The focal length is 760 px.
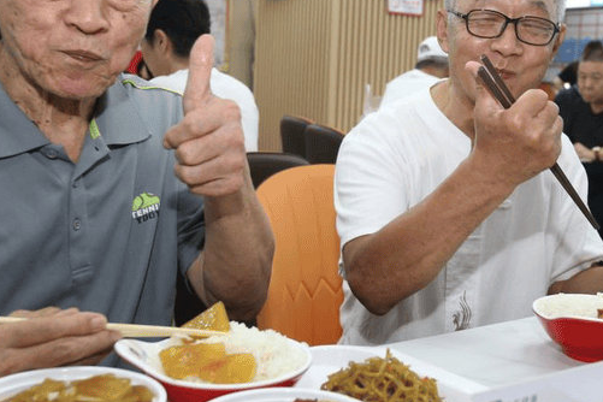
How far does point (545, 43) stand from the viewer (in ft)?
5.65

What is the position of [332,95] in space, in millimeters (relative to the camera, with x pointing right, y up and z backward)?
(242, 800, -5793)

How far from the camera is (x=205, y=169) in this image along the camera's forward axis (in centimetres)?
127

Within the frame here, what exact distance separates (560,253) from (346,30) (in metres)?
4.02

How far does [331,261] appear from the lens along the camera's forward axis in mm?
1907

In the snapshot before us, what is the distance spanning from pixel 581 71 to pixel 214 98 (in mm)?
4409

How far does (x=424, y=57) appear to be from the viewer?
4.47 metres

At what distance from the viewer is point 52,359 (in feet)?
3.38

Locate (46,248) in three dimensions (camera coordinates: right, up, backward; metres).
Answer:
(-0.45, -0.08, -1.43)

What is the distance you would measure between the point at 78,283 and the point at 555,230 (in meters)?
1.17

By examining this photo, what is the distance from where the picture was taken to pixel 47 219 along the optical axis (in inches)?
55.8

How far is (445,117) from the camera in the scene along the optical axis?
6.09 feet

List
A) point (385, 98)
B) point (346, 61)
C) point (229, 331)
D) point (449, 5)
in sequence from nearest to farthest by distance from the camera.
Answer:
point (229, 331), point (449, 5), point (385, 98), point (346, 61)

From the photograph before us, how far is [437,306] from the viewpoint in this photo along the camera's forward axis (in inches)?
70.4

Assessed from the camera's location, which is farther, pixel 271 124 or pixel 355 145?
pixel 271 124

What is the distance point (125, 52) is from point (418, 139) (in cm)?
73

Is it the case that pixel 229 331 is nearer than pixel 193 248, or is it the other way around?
pixel 229 331

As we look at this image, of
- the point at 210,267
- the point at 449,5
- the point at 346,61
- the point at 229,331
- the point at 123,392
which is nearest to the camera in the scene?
the point at 123,392

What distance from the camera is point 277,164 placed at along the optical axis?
2905mm

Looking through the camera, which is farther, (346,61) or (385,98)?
(346,61)

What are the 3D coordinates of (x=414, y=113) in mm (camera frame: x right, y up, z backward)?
(279, 215, -1861)

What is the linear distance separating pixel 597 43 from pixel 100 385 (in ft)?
16.9

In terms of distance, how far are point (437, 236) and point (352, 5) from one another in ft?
14.7
